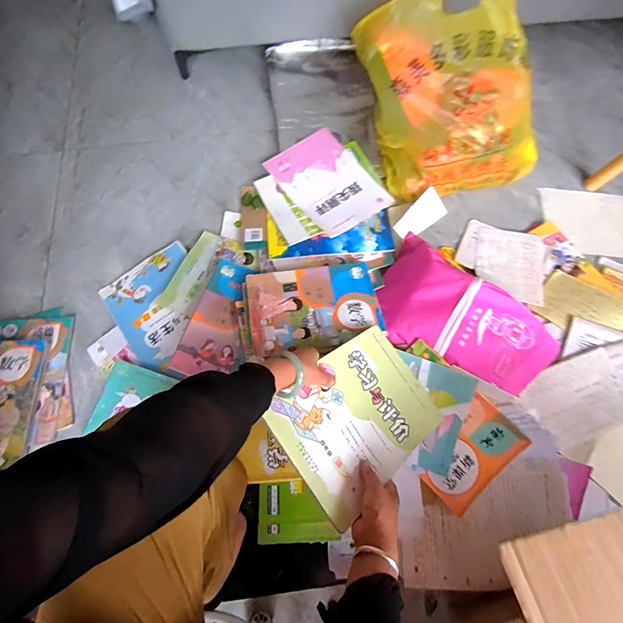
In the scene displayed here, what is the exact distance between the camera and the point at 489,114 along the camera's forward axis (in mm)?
800

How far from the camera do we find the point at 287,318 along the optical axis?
0.743 m

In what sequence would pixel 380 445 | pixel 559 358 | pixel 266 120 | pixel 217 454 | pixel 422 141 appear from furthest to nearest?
pixel 266 120 → pixel 422 141 → pixel 559 358 → pixel 380 445 → pixel 217 454

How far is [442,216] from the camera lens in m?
0.904

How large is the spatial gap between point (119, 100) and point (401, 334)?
998 mm

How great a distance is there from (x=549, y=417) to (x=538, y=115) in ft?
2.747

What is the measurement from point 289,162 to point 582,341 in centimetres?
76.3

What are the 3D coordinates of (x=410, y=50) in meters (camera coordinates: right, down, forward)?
(0.205, -0.543, 0.777)

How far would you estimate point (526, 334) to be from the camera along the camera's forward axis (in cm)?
70.8

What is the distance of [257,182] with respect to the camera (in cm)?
90.7

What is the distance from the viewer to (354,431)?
58.9 cm

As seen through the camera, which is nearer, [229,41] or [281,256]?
[281,256]

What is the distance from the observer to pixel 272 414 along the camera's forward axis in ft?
1.743

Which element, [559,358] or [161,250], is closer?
[559,358]

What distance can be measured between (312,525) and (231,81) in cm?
112.5

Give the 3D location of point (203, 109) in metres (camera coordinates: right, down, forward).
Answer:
(-0.296, -0.552, 1.023)

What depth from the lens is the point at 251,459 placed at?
66.5 centimetres

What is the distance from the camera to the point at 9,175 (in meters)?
0.963

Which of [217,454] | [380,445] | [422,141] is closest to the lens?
[217,454]

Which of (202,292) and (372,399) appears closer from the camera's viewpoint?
(372,399)

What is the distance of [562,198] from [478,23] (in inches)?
18.09

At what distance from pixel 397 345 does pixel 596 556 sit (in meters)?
0.403

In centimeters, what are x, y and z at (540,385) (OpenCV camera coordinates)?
(45.6, 14.7, 74.5)
